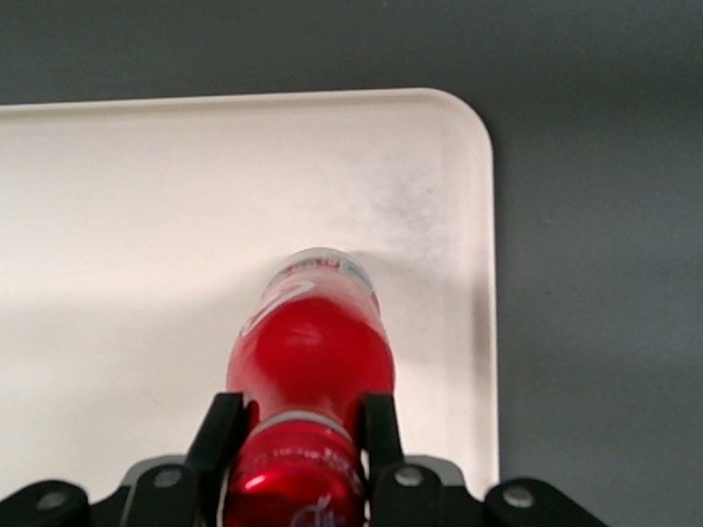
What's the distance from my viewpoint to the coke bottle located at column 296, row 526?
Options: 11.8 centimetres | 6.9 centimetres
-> 11.8 centimetres
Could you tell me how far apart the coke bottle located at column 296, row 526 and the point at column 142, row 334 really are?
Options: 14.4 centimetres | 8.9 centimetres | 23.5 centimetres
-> 23.5 centimetres
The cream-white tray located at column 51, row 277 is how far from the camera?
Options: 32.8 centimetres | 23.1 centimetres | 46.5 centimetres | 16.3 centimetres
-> 32.8 centimetres
